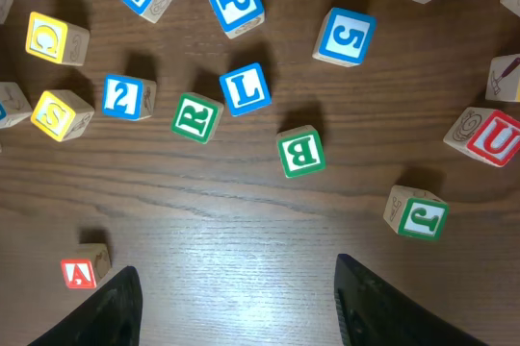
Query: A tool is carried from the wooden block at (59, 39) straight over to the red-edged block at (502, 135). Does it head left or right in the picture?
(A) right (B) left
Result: A
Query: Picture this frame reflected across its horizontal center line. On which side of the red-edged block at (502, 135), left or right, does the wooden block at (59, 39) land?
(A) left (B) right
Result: A
